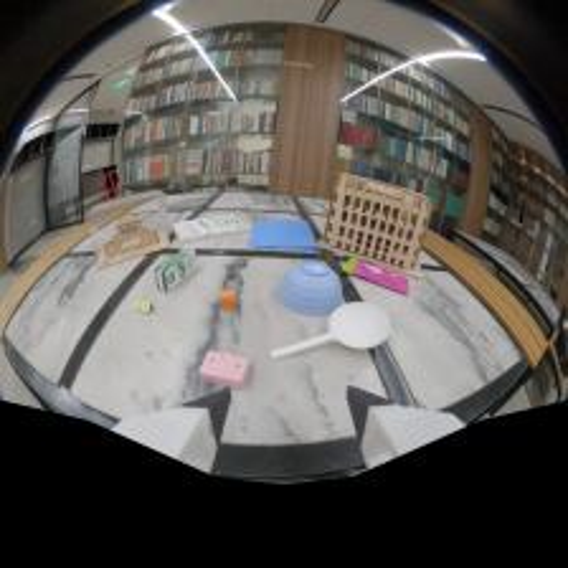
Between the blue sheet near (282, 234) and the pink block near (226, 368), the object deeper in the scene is the blue sheet.
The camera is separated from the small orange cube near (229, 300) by 43 cm.
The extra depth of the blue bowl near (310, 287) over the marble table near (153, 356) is 13 cm.
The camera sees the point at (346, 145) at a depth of 199 cm.
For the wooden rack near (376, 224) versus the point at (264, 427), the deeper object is the wooden rack near (376, 224).
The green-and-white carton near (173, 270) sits 47 cm from the camera.
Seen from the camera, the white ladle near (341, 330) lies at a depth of 39 cm.
